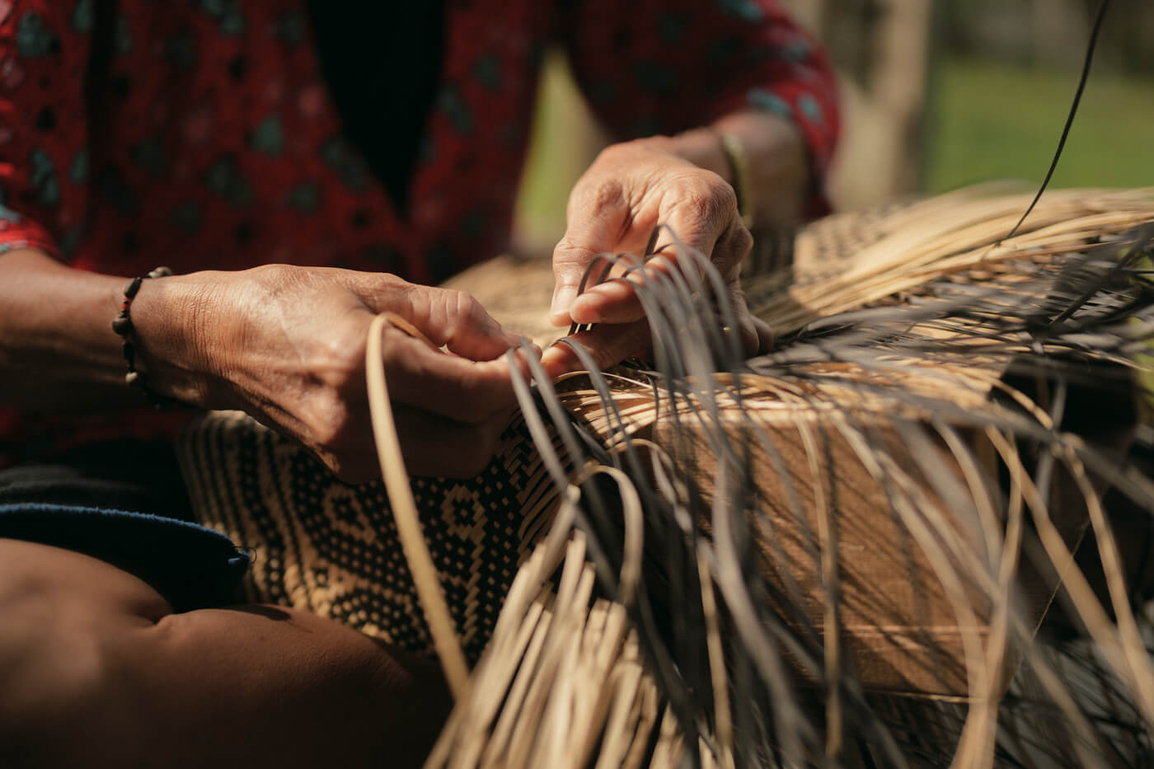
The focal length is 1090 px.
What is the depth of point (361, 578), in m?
0.521
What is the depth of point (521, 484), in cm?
48.1
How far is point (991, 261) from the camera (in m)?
0.559
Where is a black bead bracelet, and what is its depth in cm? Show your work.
Location: (129, 349)
Endpoints: (132, 279), (149, 402)
Size in pixels = √((149 - 132)² + (402 - 279)²) = 124 px
Actual size ≈ 5.8 cm
Distance = focal length · actual size / size in pixels = 1090 · 5.8 / 124 = 51.0 cm
